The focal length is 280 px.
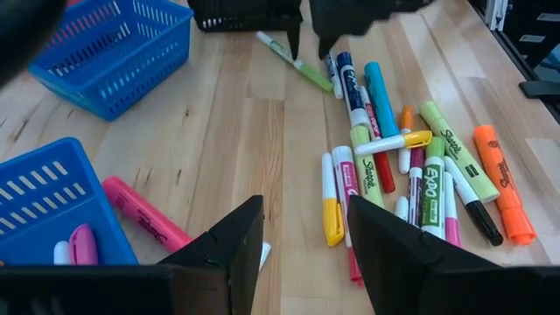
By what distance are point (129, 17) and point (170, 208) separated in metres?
0.259

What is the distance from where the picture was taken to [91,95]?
0.796 feet

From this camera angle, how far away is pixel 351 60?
34.1cm

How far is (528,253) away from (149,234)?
309 millimetres

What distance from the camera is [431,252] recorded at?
0.064 m

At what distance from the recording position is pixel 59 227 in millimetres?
217

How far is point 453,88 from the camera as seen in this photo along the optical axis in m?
0.347

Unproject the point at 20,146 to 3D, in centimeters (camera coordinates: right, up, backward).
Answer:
(-24.2, 1.3, -25.9)

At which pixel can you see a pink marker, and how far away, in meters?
[143,214], 0.213 meters

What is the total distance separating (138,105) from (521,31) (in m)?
0.685

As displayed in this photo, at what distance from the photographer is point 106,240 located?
21.4 cm

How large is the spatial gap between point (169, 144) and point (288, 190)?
0.123 meters

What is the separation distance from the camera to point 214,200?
242mm

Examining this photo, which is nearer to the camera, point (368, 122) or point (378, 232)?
point (378, 232)

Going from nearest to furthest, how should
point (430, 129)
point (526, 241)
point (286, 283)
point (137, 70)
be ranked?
1. point (286, 283)
2. point (526, 241)
3. point (137, 70)
4. point (430, 129)

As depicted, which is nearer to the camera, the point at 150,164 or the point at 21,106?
the point at 150,164

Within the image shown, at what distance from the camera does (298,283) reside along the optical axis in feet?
0.682

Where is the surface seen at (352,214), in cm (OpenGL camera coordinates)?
(2.5, -1.9, -9.9)
